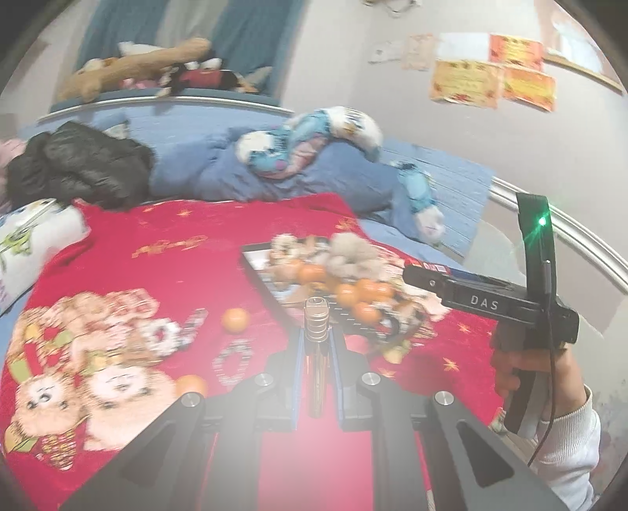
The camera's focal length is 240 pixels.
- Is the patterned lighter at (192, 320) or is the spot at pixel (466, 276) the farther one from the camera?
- the patterned lighter at (192, 320)
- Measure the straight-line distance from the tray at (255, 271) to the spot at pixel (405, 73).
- about 133.5 cm
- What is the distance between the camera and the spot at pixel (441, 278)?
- about 18.0 cm
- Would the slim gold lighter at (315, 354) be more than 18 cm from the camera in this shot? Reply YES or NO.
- NO
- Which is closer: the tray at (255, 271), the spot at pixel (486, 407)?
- the spot at pixel (486, 407)
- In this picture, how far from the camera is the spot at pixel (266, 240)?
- about 59.6 cm
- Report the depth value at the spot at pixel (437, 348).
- about 36.1 cm
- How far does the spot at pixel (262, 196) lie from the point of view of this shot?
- about 82.8 cm
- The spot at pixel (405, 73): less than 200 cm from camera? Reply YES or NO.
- YES
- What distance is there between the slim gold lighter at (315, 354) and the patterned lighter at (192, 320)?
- about 27.0 cm
